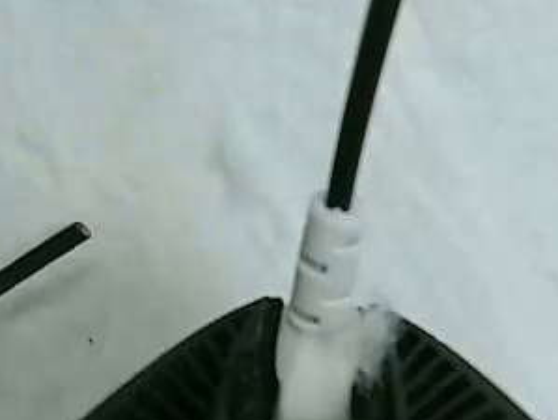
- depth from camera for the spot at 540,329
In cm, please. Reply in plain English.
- The estimated depth of the spot at 540,329 from the camera is 17.6 cm.
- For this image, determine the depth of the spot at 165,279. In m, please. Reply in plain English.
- The spot at 165,279 lies at roughly 0.192 m from the camera.
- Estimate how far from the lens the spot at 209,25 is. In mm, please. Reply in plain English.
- The spot at 209,25 lies at roughly 196 mm from the camera.
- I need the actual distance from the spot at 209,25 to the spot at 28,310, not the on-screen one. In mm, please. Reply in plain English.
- Measured in 3D, the distance from the spot at 209,25 to the spot at 28,310 is 77 mm.
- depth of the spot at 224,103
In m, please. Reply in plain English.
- The estimated depth of the spot at 224,103 from the camera is 0.194 m.
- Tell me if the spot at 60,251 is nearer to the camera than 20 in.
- Yep.
